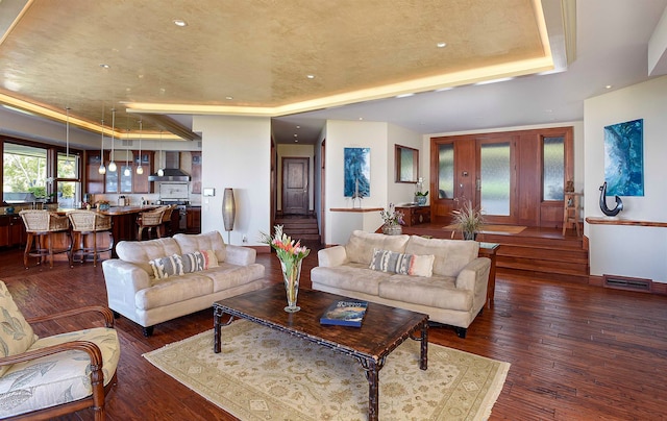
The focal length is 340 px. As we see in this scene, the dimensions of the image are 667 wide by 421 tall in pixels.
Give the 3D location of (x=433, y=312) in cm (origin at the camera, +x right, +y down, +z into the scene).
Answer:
(96, 98, 331)

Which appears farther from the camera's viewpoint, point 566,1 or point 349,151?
point 349,151

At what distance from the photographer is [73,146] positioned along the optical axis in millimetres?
9695

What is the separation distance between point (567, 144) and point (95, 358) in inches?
377

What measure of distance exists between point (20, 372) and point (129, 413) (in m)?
0.67

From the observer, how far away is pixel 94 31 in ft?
12.2

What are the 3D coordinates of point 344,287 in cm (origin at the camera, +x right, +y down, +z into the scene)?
(12, 87, 387)

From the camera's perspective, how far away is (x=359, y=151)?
7887 mm

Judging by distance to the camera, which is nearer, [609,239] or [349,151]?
[609,239]

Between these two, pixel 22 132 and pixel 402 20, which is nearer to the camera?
pixel 402 20

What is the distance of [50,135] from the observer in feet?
27.4

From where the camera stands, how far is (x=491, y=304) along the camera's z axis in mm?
4160

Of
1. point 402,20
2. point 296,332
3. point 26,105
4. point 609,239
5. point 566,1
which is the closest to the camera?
point 296,332

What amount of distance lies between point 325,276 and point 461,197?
654 cm

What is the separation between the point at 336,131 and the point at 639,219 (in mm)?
5611

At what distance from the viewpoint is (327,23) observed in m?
3.52

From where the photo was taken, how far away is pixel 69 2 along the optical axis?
3162 millimetres

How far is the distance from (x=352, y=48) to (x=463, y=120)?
449 cm

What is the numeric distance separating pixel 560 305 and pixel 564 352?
148 cm

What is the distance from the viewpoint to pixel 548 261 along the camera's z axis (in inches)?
229

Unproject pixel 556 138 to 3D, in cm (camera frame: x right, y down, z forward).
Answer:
(538, -175, 828)

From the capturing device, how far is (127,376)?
254cm

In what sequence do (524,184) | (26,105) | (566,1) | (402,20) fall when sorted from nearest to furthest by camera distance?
1. (566,1)
2. (402,20)
3. (26,105)
4. (524,184)
